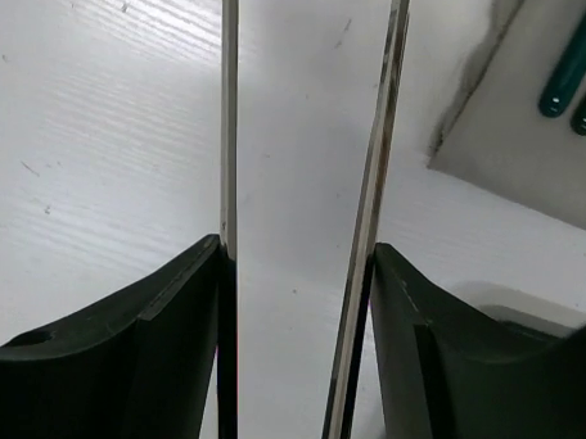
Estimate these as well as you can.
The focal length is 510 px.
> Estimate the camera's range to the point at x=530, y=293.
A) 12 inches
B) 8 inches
A
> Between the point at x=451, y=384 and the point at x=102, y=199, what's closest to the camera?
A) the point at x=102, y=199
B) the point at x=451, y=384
B
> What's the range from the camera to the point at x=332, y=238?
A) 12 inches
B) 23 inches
A
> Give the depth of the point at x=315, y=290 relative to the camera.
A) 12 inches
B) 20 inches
A
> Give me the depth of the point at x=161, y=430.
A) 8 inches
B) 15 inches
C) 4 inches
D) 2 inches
C
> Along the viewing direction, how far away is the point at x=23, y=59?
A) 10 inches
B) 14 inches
A
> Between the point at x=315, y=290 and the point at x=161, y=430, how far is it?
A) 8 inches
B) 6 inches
A
